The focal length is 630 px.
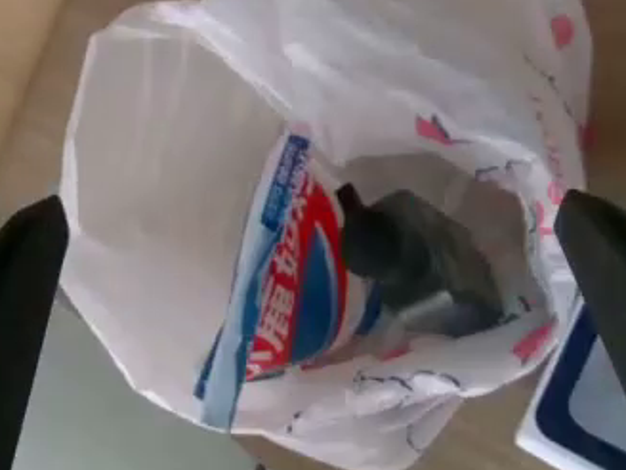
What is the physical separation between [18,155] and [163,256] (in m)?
0.329

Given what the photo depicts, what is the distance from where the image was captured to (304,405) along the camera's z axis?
31.1 cm

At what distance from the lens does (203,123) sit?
0.444 metres

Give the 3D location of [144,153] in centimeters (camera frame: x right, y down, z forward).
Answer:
(-11.6, -5.6, 42.2)

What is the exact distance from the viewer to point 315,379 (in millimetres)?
313

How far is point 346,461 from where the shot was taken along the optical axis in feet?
1.217

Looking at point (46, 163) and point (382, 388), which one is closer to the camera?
point (382, 388)

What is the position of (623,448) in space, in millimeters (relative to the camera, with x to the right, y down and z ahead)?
(134, 93, 279)

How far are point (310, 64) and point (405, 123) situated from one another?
0.059 m

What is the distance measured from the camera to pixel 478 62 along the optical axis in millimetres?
308

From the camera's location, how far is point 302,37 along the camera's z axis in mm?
329

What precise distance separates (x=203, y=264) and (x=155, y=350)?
8.7cm

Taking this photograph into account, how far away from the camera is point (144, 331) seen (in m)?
0.371

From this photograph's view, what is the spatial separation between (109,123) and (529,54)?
0.827ft

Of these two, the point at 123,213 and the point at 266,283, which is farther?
the point at 123,213

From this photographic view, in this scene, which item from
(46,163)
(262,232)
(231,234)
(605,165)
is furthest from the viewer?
(46,163)

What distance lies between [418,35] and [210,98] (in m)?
0.174

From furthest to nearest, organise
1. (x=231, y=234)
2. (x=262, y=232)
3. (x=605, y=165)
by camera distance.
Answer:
(x=231, y=234) > (x=605, y=165) > (x=262, y=232)

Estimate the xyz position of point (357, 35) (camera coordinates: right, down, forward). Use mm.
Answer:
(22, -100, 317)

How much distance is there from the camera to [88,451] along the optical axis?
162.3cm

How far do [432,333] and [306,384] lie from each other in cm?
6.9

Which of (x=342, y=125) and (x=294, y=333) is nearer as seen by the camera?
(x=294, y=333)

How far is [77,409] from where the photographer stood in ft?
5.524
